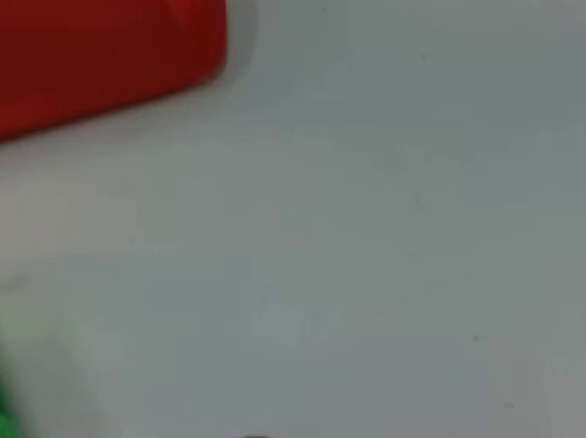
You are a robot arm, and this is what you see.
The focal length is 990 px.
The spot at (x=297, y=138) has a depth from the camera of 21.7 inches.
From the viewpoint of this photo, the spot at (x=108, y=303) is 19.1 inches away.
As far as I can tell, the spot at (x=527, y=118) is 21.8 inches from the camera.
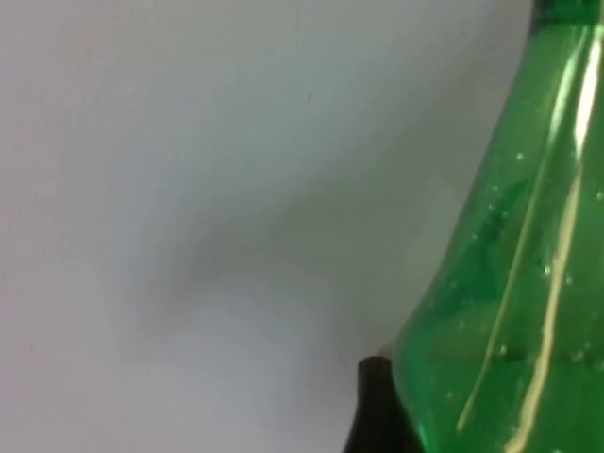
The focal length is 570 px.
The spot at (x=175, y=14) has a depth from the camera of 4.2 inches.
From the viewpoint of this photo, the spot at (x=167, y=32) is 4.2 inches away.
As far as I can tell, the spot at (x=494, y=85) is 4.3 inches from the camera.
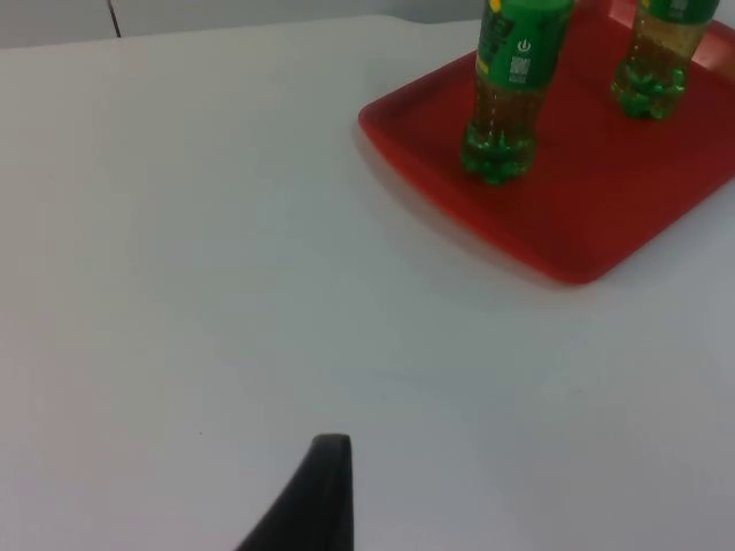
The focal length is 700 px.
The spot at (x=63, y=284) has a depth from the camera of 19.8 inches.
From the viewpoint of this photo, the spot at (x=182, y=527) is 15.6 inches away.
As far as I can tell, the spot at (x=385, y=367) is 18.3 inches from the camera.
